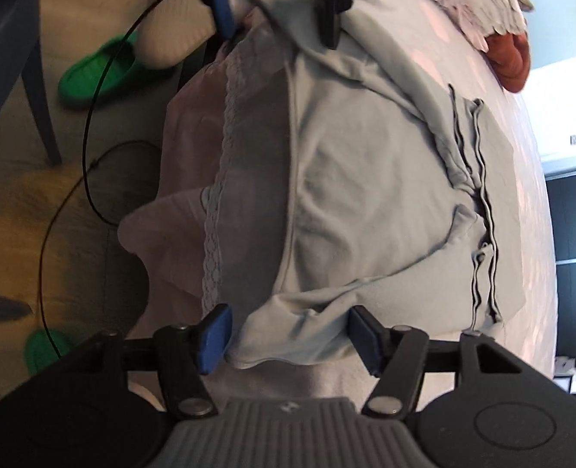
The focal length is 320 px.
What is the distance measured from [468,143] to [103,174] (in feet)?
2.030

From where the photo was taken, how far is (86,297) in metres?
0.508

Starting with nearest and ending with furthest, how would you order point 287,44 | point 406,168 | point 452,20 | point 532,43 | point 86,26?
point 287,44
point 406,168
point 452,20
point 86,26
point 532,43

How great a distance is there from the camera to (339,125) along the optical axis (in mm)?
194

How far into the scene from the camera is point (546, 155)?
2021mm

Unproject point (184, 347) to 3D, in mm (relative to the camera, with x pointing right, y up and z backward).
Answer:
(-28, -31, -81)

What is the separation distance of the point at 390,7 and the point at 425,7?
0.158 m

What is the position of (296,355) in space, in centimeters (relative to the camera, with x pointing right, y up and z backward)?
(0.4, -5.7, -14.5)

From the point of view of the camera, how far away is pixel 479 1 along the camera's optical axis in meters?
0.358

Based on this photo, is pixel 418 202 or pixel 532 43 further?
pixel 532 43

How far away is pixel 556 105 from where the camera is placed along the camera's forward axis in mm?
1920

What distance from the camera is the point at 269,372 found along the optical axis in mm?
172

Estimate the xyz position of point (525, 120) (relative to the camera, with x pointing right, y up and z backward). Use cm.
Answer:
(103.8, 49.7, -106.8)

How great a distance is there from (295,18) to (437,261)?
0.196 metres

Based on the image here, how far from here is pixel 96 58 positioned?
53.0 cm

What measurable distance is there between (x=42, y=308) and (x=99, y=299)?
117 mm

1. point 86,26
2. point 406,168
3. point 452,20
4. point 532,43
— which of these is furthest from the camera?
point 532,43

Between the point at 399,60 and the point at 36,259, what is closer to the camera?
the point at 399,60

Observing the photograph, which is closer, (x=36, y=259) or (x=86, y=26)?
(x=36, y=259)

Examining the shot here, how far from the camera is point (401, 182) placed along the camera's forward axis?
21.7 centimetres

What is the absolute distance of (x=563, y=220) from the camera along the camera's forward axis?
1.905 meters

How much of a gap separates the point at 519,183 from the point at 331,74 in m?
0.624
